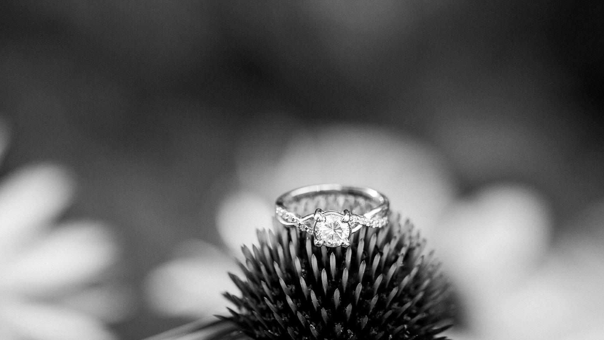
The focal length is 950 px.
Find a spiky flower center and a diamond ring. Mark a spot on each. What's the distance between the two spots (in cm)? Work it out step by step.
Spiky flower center: pixel (344, 297), depth ≈ 15.6 cm
Diamond ring: pixel (332, 211), depth ≈ 16.0 cm
Offset in the image plane ≈ 1.4 cm
Depth offset = 16.0 - 15.6 = 0.4 cm
Total distance = √(offset in the image plane² + depth offset²) = √(1.4² + 0.4²) = 1.5 cm
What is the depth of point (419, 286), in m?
0.167
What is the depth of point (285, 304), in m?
0.157
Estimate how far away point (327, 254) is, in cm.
16.0
